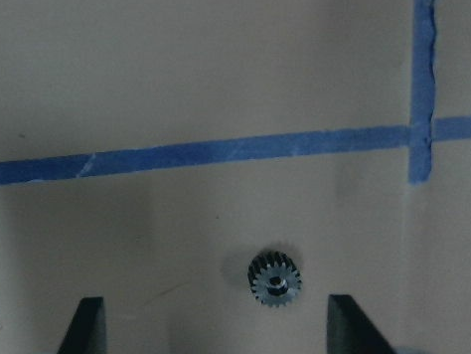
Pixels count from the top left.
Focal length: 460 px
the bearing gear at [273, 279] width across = 23 mm
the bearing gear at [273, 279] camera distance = 200 mm
